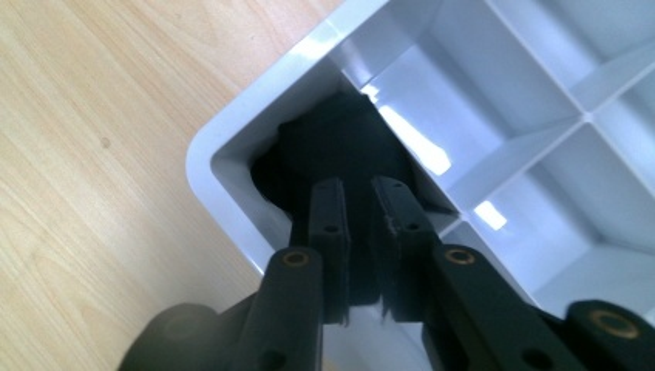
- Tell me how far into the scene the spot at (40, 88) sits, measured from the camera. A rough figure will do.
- Approximately 20 cm.
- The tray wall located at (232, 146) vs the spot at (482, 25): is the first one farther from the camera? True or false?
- False.
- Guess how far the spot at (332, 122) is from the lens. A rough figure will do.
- It's about 11 cm away.
